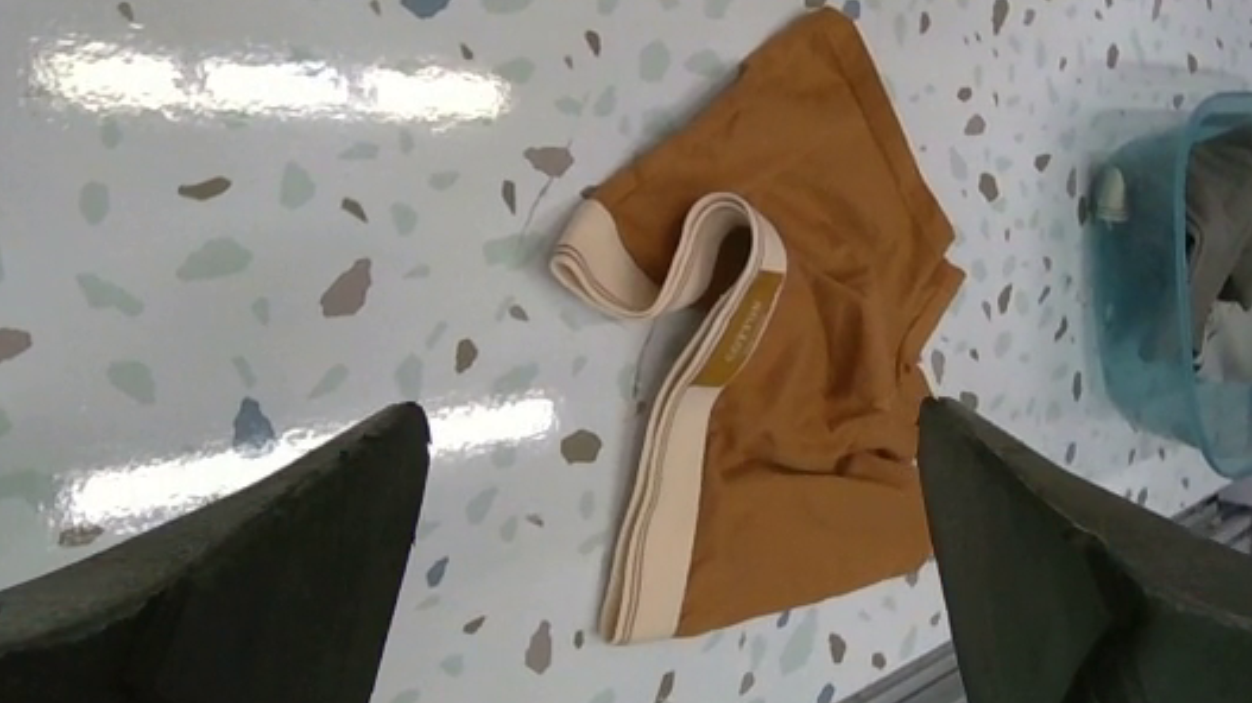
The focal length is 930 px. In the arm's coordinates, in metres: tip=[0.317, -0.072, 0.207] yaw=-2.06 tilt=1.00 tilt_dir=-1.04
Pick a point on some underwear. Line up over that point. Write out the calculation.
Underwear: at (787, 214)
Where the gripper would land: (304, 309)
Error right in the picture ≈ 0.206 m
Error up in the picture ≈ 0.033 m
Picture right, in the arm's axes = (cos(yaw), sin(yaw)) = (cos(-2.06), sin(-2.06)) = (-0.470, -0.883)
Picture up, in the arm's axes = (-sin(yaw), cos(yaw)) = (0.883, -0.470)
Move = error right × picture right + error up × picture up = 0.206 × (-0.470, -0.883) + 0.033 × (0.883, -0.470) = (-0.068, -0.197) m
Goal = tip + move = (0.317, -0.072) + (-0.068, -0.197) = (0.249, -0.269) m
Distance to move = √((-0.068)² + (-0.197)²) = 0.208 m
Lined up already (within 0.02 m)? 0.208 ≥ 0.02, so no
